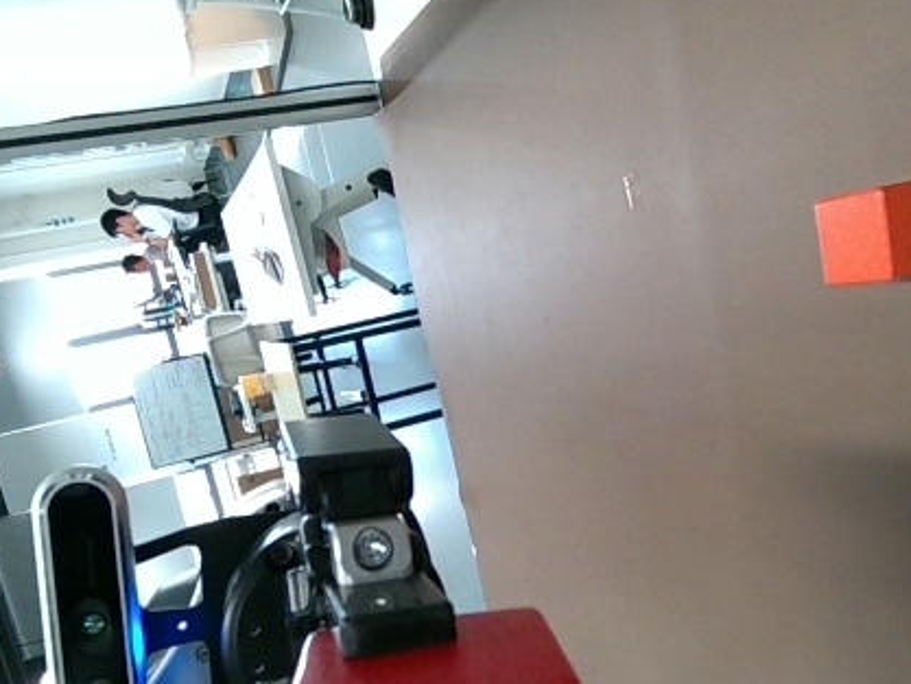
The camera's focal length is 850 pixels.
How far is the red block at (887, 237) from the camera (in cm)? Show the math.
Actual size ≈ 4.9 cm
Edge pixels: (878, 189), (895, 279)
Size in pixels = √((895 − 878)² + (279 − 189)²) = 92 px
Depth = focal length × actual size / size in pixels = 850 × 4.9 / 92 = 45.3 cm
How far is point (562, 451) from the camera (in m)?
1.037
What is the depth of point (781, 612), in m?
0.704
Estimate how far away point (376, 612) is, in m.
0.157
